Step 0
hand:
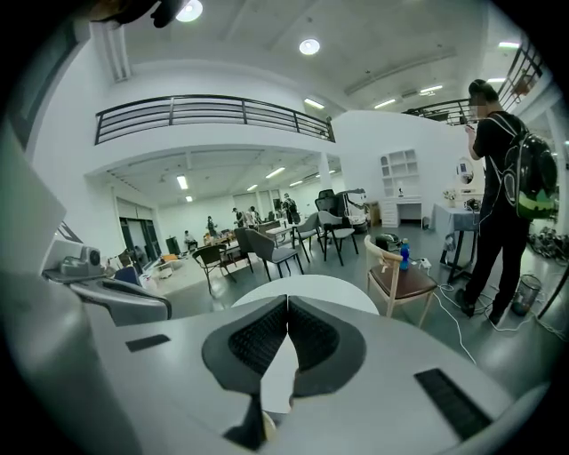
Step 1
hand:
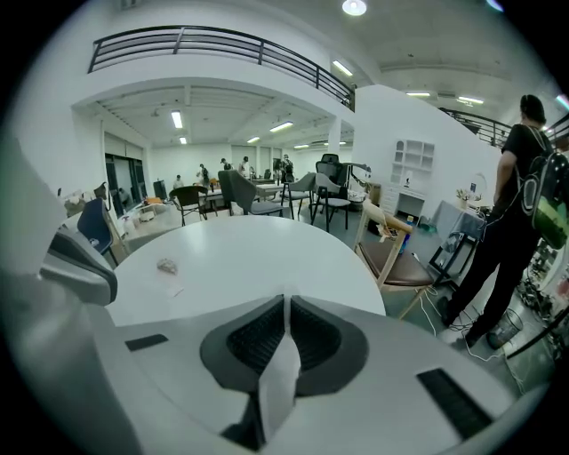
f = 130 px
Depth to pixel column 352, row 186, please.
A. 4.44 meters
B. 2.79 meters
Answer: B
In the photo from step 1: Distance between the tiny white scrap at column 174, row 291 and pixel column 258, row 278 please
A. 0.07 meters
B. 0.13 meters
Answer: B
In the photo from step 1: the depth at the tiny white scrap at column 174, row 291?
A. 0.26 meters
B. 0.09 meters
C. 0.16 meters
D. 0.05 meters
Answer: C
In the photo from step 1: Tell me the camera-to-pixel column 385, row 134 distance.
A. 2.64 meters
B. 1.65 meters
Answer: A
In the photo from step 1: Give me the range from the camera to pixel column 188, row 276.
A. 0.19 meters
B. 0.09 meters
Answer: A
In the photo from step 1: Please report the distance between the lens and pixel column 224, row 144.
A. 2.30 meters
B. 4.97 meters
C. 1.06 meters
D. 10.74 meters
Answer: B
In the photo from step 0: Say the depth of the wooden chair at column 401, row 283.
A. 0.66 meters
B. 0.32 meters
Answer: A
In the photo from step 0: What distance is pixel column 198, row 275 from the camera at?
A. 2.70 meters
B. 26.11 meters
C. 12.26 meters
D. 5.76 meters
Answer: A
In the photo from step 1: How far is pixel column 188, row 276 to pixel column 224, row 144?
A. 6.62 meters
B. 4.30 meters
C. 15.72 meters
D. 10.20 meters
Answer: A
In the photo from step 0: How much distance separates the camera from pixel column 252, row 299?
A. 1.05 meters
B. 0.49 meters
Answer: B
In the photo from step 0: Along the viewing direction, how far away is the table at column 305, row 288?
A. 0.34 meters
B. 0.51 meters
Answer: B
